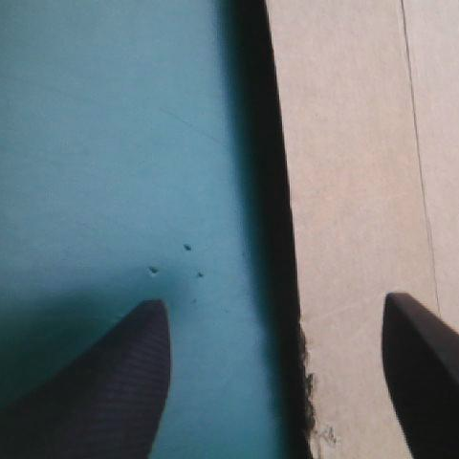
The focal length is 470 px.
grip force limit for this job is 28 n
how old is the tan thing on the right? can't tell from the photo
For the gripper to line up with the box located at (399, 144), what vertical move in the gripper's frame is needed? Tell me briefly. Target offset 1.9 cm up.
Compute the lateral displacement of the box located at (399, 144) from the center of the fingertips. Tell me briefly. For the box located at (399, 144): 6.1 cm to the right.
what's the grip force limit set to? 28 n
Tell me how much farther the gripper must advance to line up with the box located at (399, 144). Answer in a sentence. That'd be 12.0 cm.
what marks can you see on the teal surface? a few small dark nicks and faint scratches
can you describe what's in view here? a smooth blue-green surface fills the left side, and a flat tan piece that looks like cardboard runs down the right, with a dark shadowed strip between them. two dark gripper fingers poke in from the bottom corners.
